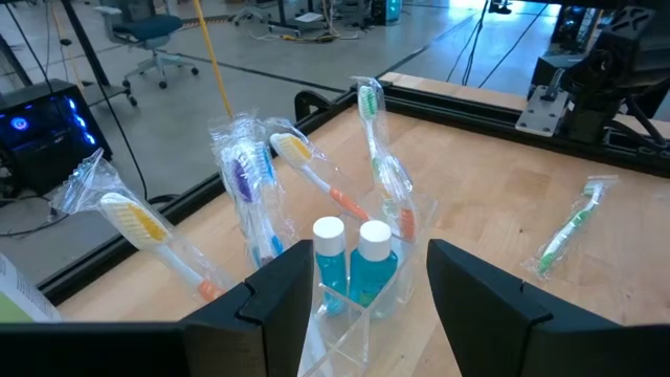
If I'm looking through this camera, how far away is the spot at (87, 110)?
1. 2.0 m 2. 0.6 m 3. 3.6 m 4. 1.1 m
Answer: 1. 2.0 m
If I'm looking through this camera, how far away is the spot at (151, 63)?
1. 11.4 m 2. 3.2 m 3. 4.9 m 4. 7.5 m
Answer: 2. 3.2 m
If I'm looking through this camera, how far away is the spot at (209, 98)?
1. 1.0 m 2. 2.8 m 3. 1.6 m
Answer: 2. 2.8 m
If I'm looking through this camera, how far away is the spot at (47, 251)?
1. 6.1 m 2. 3.1 m 3. 1.5 m
Answer: 3. 1.5 m
